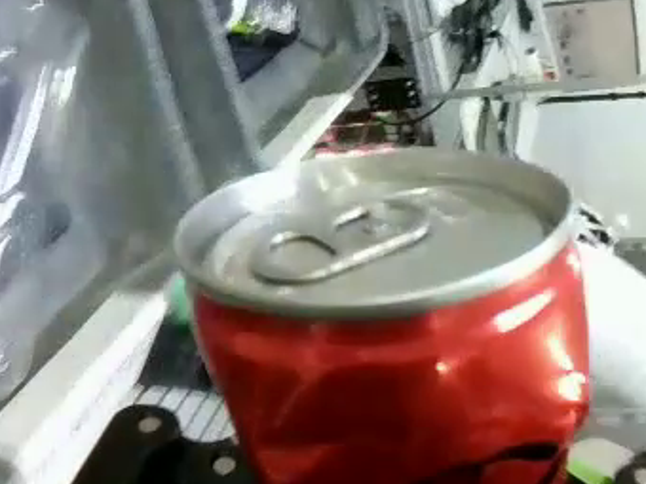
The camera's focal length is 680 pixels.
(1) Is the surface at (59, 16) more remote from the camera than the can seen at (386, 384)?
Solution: Yes
